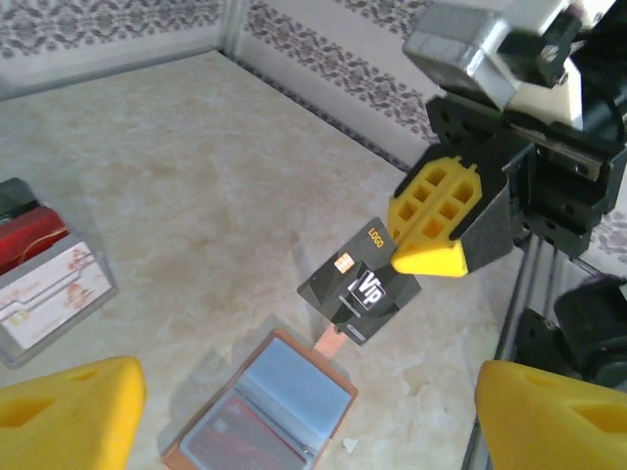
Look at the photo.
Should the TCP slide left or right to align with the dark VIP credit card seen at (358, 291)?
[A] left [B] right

[B]

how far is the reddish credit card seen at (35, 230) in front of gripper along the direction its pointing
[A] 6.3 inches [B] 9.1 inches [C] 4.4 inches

[B]

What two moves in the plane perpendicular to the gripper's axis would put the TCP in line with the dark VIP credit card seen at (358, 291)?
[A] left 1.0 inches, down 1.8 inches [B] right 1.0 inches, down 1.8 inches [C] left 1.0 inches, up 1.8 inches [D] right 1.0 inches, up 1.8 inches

[B]

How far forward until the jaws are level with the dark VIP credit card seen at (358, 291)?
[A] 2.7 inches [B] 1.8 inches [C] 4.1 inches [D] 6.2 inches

[C]

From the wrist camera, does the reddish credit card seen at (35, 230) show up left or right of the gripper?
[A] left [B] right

[A]

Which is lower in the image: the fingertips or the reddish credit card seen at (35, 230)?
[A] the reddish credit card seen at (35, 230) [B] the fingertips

[B]

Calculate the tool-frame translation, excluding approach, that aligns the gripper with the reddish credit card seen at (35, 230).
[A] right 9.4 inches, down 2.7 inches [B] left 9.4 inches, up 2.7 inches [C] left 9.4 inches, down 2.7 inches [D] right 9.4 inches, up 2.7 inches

[C]

